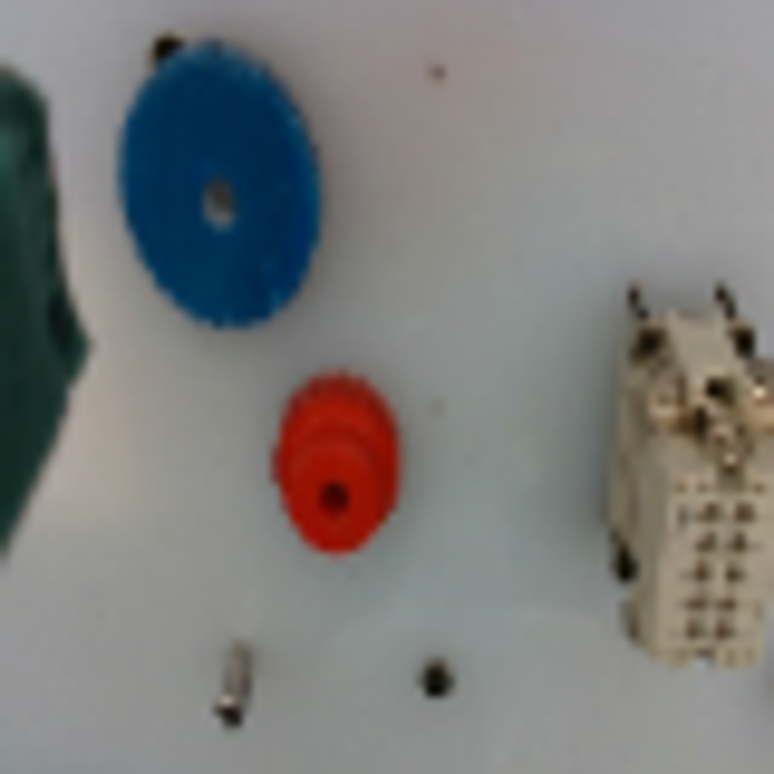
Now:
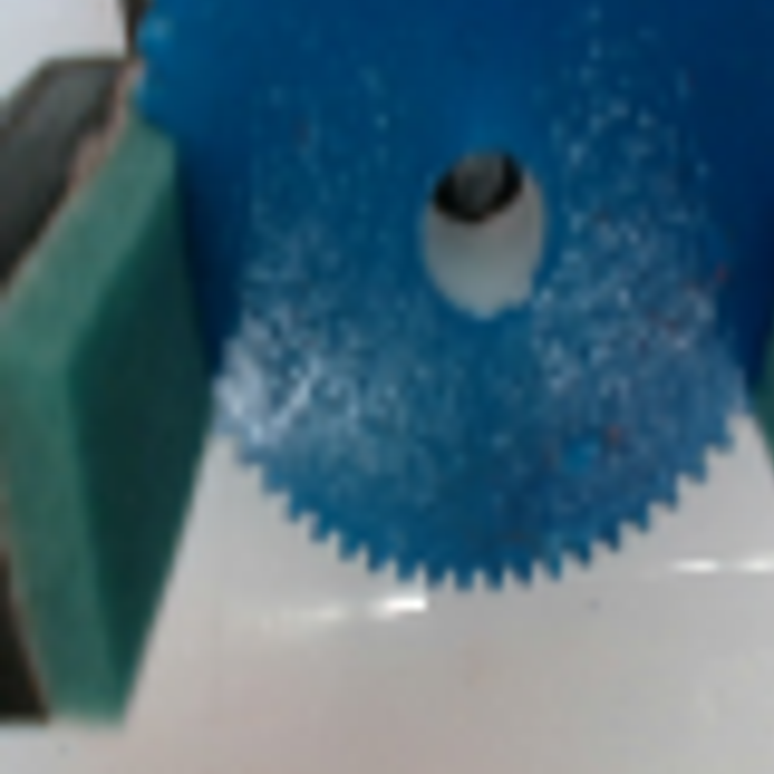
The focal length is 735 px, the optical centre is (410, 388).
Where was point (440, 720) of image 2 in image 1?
out of view
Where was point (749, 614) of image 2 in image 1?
out of view
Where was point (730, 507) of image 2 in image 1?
out of view
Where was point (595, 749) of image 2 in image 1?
out of view
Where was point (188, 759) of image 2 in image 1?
out of view
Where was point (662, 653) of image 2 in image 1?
out of view
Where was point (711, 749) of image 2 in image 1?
out of view
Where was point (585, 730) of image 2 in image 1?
out of view
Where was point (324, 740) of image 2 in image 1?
out of view
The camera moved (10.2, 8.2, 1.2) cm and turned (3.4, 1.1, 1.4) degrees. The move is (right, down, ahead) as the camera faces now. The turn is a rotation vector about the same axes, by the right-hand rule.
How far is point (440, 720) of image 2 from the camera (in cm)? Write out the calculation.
Match in image 1: out of view, so can't triangulate
Depth by eye: about 30.7 cm
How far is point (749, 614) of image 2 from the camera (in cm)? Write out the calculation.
Match in image 1: out of view, so can't triangulate
Depth by eye: about 30.1 cm
